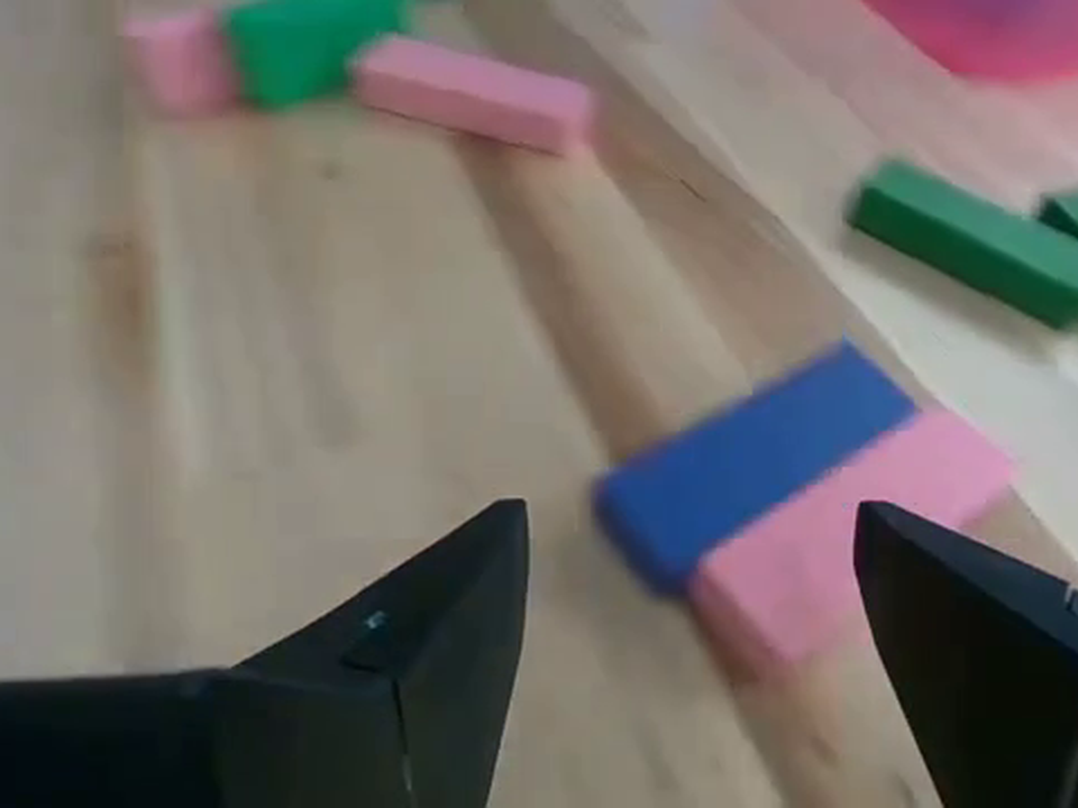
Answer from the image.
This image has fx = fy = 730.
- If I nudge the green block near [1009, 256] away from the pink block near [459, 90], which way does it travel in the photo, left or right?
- right
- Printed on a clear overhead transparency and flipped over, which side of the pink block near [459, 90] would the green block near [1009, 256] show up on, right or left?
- left
